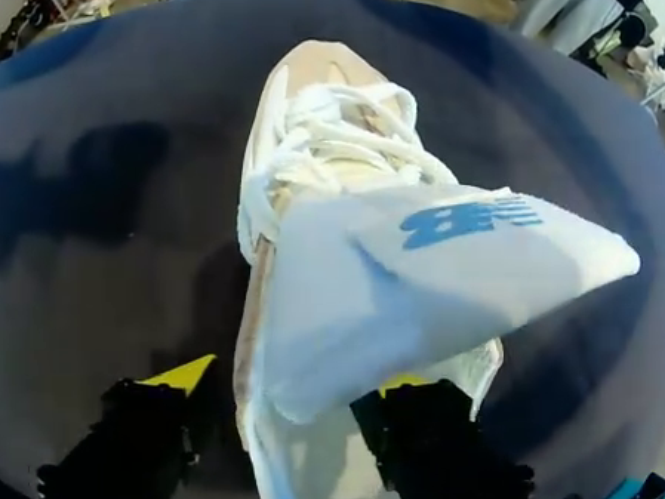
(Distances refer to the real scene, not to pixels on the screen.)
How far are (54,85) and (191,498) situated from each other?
1.257ft

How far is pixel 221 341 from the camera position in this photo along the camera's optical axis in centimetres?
17.5

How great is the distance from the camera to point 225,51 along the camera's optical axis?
0.681 feet

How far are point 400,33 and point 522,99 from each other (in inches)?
5.38

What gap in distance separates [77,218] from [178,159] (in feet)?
0.296

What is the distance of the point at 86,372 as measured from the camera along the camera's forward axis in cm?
15.6

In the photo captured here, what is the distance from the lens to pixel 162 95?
0.637 feet

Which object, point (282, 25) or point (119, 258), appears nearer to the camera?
point (119, 258)

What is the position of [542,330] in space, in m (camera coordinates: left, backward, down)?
(-0.177, -0.211, 0.067)

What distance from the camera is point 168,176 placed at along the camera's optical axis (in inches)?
7.32

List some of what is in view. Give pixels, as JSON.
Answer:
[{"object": "shoe", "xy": [320, 144]}, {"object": "lifted tongue", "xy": [409, 279]}]

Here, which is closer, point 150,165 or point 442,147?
point 150,165

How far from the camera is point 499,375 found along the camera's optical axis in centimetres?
20.1

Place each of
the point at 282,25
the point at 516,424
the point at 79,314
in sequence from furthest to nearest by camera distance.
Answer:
the point at 282,25, the point at 516,424, the point at 79,314

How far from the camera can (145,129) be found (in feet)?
0.617

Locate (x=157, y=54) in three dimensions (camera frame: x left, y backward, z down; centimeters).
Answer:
(14.4, -19.9, -16.9)

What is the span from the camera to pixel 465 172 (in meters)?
0.219

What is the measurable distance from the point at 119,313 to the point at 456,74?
0.330 meters
